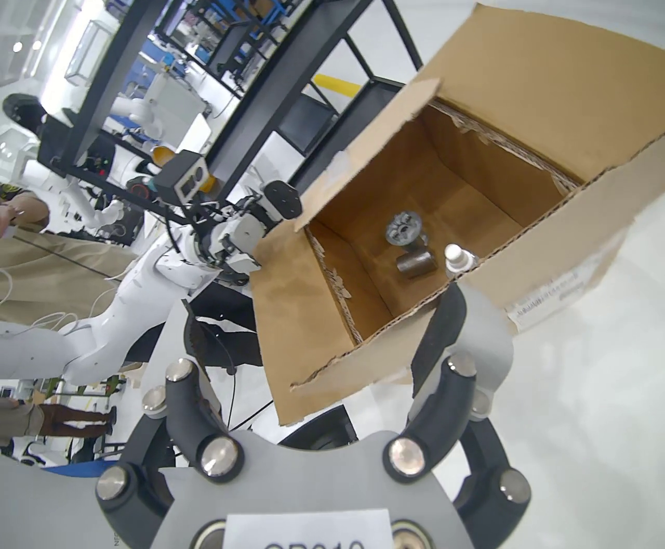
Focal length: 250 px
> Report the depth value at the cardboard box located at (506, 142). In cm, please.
It's about 21.9 centimetres away.
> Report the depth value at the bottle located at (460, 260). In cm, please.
It's about 25.4 centimetres away.
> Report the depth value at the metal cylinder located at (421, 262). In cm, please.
It's about 37.4 centimetres away.
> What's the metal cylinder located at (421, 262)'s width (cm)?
Roughly 3.9 centimetres.
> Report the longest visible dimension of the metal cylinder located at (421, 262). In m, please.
0.057 metres.
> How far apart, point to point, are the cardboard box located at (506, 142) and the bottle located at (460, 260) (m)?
Estimated: 0.121 metres.
